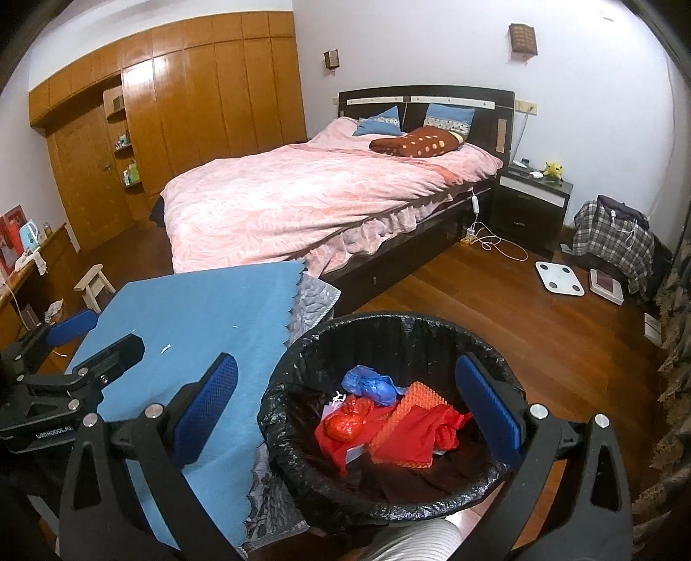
**Question:** In this image, is pixel column 567, row 219 over 10 ft away from the camera? Write 1 for yes and 0 for no.
**Answer:** 0

**Question:** Guess how far pixel column 318, row 148 is from the lens. Roughly is fine.
**Answer:** 6 ft.

**Question:** With the blue-covered counter at pixel column 207, row 319 as zero, what's the depth of pixel column 431, row 129? Roughly is fine.
**Answer:** 4 ft.

**Question:** Which object, the black-lined bin at pixel column 302, row 453 or pixel column 512, row 222, has more distance to the camera?
**Answer:** Pixel column 512, row 222.

**Question:** Find the distance between pixel column 198, row 137 and the camera. Roughly is fine.
**Answer:** 8 ft.

**Question:** How far off is pixel column 137, row 192 from whoever took this picture? Roughly is fine.
**Answer:** 8 ft.

**Question:** Let me know whether pixel column 337, row 405 is farther from the camera than 2.7 ft. Write 1 for yes and 0 for no.
**Answer:** 0

**Question:** What is the direct line distance between the black-lined bin at pixel column 302, row 453 and pixel column 318, row 148? Roughly is fine.
**Answer:** 7 ft.

